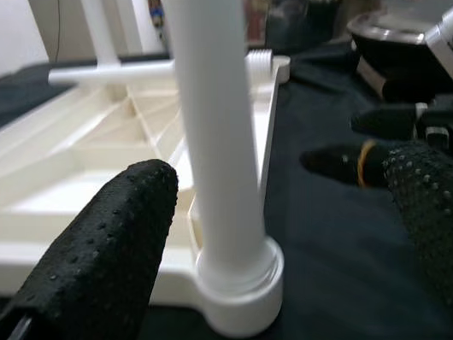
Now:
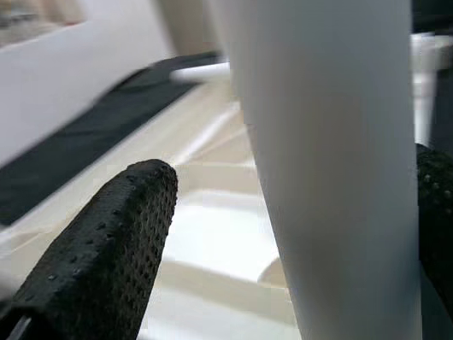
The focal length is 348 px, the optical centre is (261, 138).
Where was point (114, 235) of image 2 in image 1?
on the gripper
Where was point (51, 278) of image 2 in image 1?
on the gripper
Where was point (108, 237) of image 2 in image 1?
on the gripper
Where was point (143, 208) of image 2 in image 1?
on the gripper
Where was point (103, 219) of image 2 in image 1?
on the gripper
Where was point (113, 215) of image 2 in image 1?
on the gripper
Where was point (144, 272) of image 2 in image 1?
on the gripper
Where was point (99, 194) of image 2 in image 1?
on the gripper
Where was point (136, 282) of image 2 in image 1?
on the gripper
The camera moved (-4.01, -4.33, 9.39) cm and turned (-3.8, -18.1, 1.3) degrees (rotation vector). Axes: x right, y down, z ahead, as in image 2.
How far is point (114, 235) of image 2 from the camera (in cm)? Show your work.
In image 1: it moves with the camera, so can't triangulate
Depth ≈ 6.4 cm
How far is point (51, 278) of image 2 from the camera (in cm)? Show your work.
In image 1: it moves with the camera, so can't triangulate
Depth ≈ 5.5 cm
